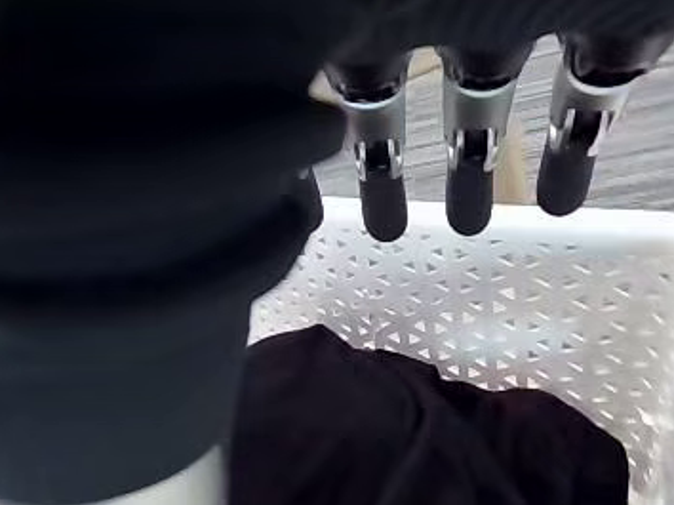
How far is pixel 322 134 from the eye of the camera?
0.205 ft

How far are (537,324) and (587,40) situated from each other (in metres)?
0.172

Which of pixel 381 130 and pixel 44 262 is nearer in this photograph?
pixel 44 262

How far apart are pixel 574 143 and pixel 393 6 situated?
9.6 cm

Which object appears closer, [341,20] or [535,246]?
[341,20]

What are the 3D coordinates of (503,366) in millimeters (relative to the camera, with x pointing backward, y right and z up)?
(-269, 77, -53)

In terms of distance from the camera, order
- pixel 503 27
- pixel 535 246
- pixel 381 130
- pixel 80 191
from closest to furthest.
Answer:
pixel 80 191, pixel 503 27, pixel 381 130, pixel 535 246

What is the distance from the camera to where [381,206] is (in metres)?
0.171

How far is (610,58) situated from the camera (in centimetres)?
10.1

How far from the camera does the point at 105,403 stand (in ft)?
0.201

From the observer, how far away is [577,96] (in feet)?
0.415

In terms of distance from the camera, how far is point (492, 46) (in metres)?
0.082

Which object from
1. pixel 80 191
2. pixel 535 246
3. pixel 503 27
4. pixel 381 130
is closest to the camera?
pixel 80 191

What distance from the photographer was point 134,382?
6.1 centimetres

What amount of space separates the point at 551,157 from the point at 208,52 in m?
0.120

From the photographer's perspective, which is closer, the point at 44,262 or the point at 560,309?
the point at 44,262

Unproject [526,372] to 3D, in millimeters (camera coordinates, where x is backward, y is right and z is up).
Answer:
(-264, 86, -54)

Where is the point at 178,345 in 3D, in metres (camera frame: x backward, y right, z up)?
(-0.062, -0.016, -0.010)

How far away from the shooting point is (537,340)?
0.834 ft

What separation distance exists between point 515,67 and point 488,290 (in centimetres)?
14.7

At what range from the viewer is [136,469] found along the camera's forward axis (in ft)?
0.219

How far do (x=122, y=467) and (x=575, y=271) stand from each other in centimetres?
20.5
